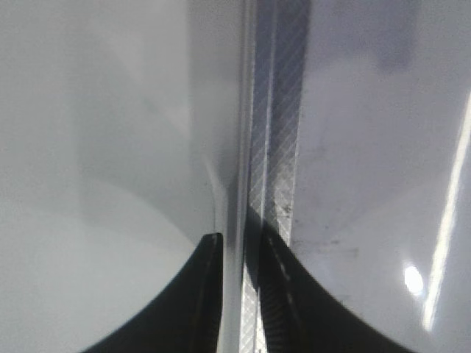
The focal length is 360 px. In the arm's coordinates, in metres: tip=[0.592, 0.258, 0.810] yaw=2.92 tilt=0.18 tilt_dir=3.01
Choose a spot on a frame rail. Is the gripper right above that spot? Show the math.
Frame rail: at (268, 147)
Where the gripper would land: (241, 263)
Offset right in the image ≈ 0.008 m
Offset up in the image ≈ 0.041 m
Image right, in the arm's axes = (cos(yaw), sin(yaw)) = (cos(2.92), sin(2.92)) = (-0.976, 0.220)
Image up, in the arm's axes = (-sin(yaw), cos(yaw)) = (-0.220, -0.976)
Move = offset right * image right + offset up * image up = 0.008 * (-0.976, 0.220) + 0.041 * (-0.220, -0.976) = (-0.017, -0.038) m
Target = tip + move = (0.592, 0.258) + (-0.017, -0.038) = (0.575, 0.220) m
Distance to move = sqrt((-0.017)^2 + (-0.038)^2) = 0.042 m
Lined up (within 0.02 m)? 0.042 >= 0.02, so no
